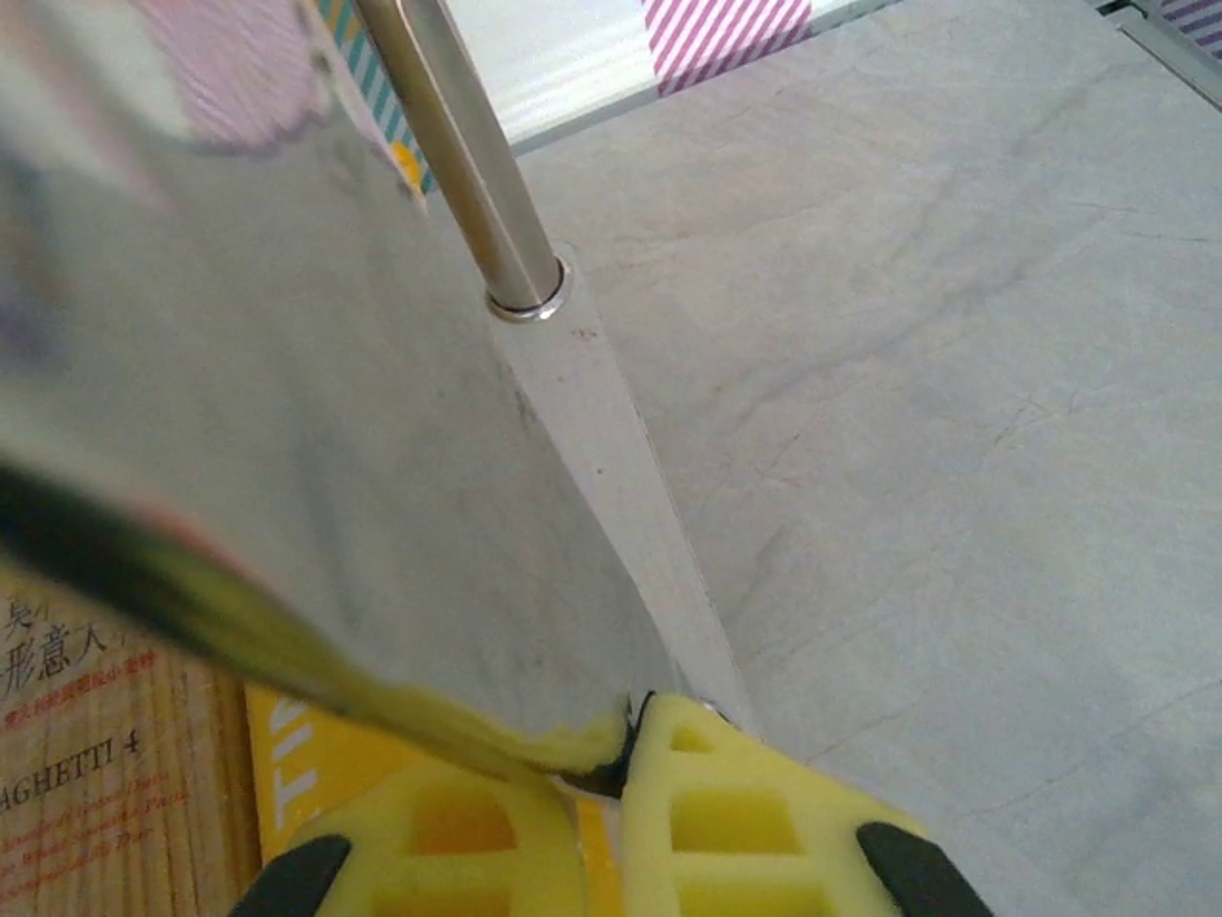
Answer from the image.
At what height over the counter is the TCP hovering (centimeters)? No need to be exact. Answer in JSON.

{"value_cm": 16}

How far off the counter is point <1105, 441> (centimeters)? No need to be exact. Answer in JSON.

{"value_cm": 0}

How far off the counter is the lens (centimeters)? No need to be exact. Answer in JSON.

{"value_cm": 26}

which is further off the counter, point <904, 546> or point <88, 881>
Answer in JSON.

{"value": "point <88, 881>"}

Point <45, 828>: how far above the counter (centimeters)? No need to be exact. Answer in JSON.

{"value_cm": 9}

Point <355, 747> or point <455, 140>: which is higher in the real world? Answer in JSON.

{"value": "point <455, 140>"}

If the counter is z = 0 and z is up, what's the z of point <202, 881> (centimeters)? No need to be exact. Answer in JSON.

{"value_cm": 9}

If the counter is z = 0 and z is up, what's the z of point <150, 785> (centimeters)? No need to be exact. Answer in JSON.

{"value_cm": 9}

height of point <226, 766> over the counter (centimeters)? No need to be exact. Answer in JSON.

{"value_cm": 9}

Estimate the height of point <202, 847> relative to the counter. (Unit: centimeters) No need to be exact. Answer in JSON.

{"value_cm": 9}

